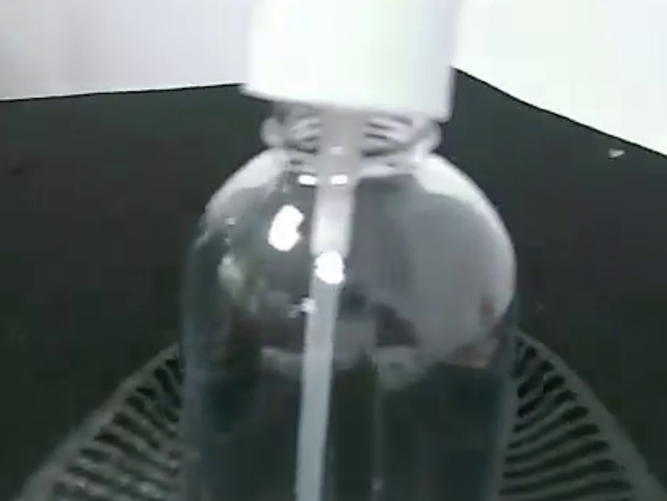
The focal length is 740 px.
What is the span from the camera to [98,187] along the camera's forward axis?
27.9cm

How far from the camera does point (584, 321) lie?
0.243 m

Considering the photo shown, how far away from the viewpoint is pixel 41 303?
0.707 ft

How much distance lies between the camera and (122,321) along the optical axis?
210 mm

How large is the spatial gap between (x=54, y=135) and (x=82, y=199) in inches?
2.45

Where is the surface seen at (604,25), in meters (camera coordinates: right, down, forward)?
(0.167, -0.139, 0.446)

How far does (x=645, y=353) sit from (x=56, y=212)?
0.200 meters

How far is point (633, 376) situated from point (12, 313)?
17.8 cm

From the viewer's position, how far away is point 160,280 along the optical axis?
0.757 feet

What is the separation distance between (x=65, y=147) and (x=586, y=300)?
8.40 inches

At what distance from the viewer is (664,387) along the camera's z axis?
0.698 ft

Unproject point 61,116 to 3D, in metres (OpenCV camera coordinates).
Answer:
(-0.123, -0.061, 0.336)

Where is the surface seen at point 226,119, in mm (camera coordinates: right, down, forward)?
(-53, -65, 366)

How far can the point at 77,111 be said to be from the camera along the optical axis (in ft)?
1.130

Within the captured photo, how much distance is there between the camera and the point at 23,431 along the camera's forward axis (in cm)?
17.4

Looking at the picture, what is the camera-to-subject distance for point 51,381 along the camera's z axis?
7.42 inches

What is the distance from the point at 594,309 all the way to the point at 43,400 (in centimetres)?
17.3
